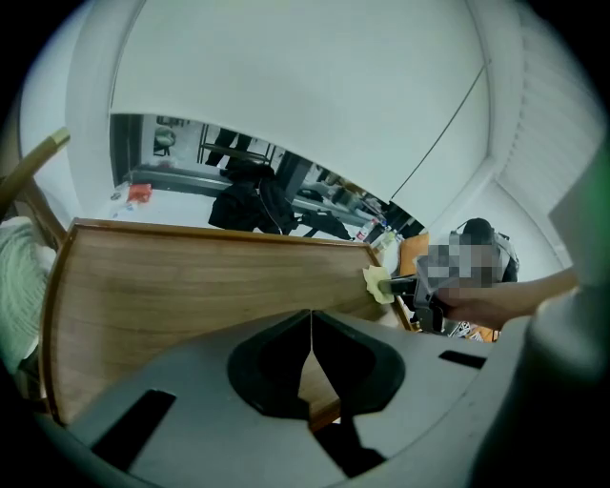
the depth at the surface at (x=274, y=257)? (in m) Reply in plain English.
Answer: The depth of the surface at (x=274, y=257) is 0.235 m.
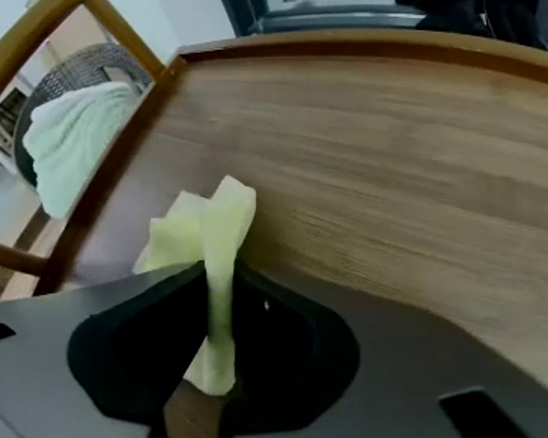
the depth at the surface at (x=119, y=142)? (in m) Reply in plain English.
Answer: The depth of the surface at (x=119, y=142) is 0.158 m.
